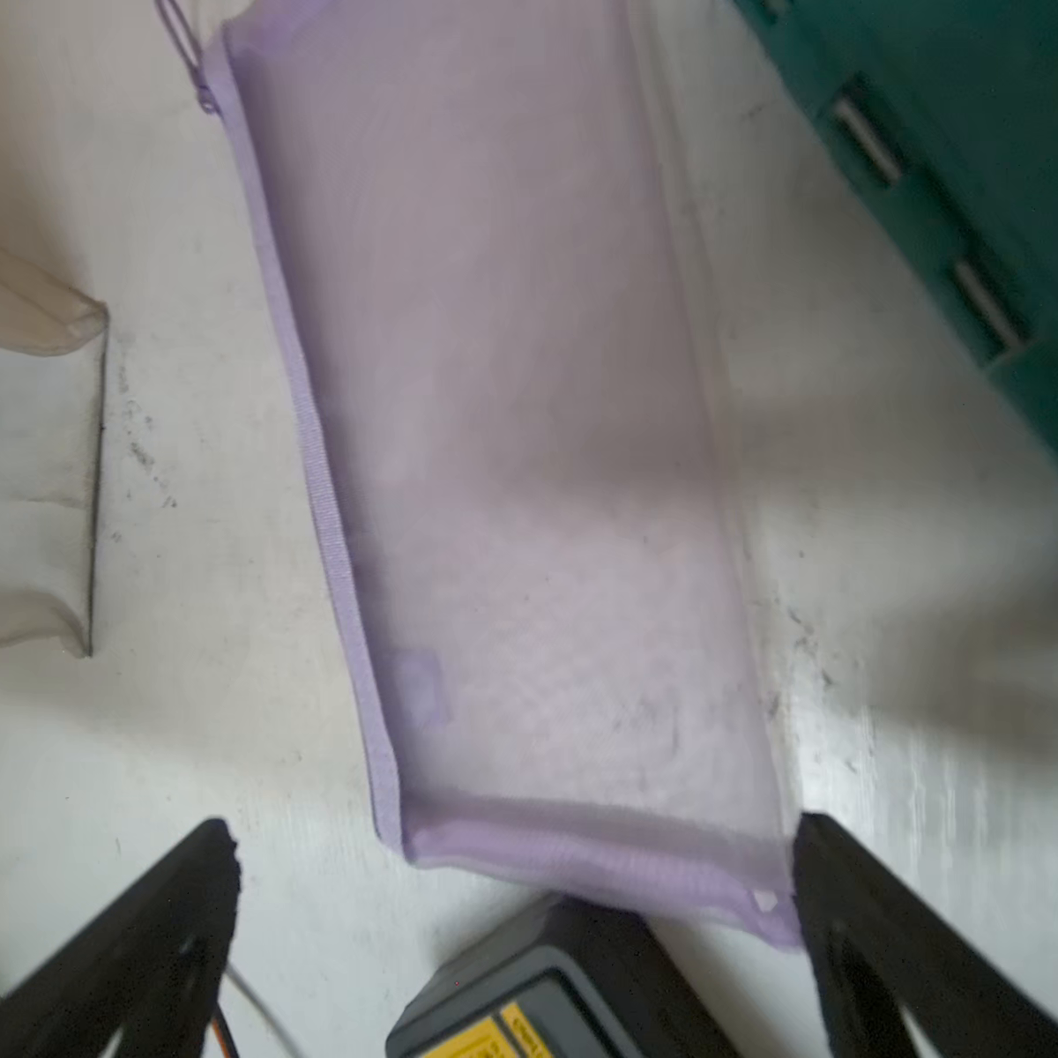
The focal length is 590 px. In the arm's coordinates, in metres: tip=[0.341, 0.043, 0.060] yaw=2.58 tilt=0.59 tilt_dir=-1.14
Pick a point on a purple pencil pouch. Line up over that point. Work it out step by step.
Purple pencil pouch: at (438, 130)
Spot straight below the gripper: (613, 718)
Gap right in the picture ~ -0.043 m
Gap up in the picture ~ 0.127 m
Picture right, in the arm's axes = (cos(yaw), sin(yaw)) = (cos(2.58), sin(2.58)) = (-0.846, 0.533)
Picture up, in the arm's axes = (-sin(yaw), cos(yaw)) = (-0.533, -0.846)
Move = gap right * picture right + gap up * picture up = -0.043 * (-0.846, 0.533) + 0.127 * (-0.533, -0.846) = (-0.031, -0.130) m
Target = tip + move = (0.341, 0.043) + (-0.031, -0.130) = (0.310, -0.087) m
Length of the move = sqrt((-0.031)**2 + (-0.130)**2) = 0.134 m
Lined up before moving (within 0.02 m)? 0.134 >= 0.02, so no
